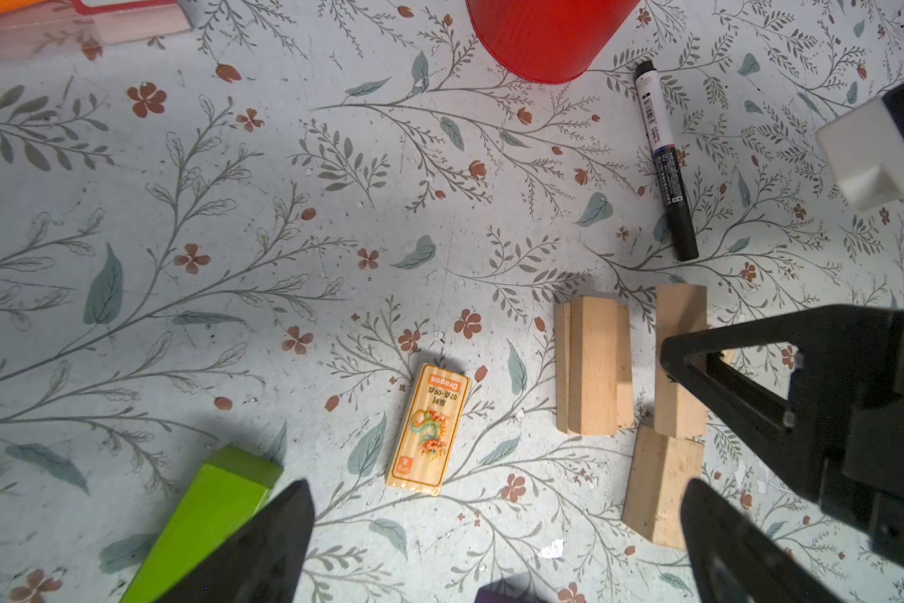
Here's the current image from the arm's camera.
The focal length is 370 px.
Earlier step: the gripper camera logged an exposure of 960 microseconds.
- Up or down in the image to point at the lime-green block located at (206,509)?
- Down
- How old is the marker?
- The photo can't show how old the marker is.
- Which way must you shift to be aligned with the lime-green block located at (206,509): left or right?
- Left
- How far is the dragon-printed block located at (427,431) from the end effector fingertips? (in cm)
- 11.3 cm
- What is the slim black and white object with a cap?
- It is a marker pen.
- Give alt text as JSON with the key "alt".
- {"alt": "A black robot gripper near wooden blocks on a floral-patterned surface, with a marker and a dragon-printed block nearby."}
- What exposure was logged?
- 960 microseconds
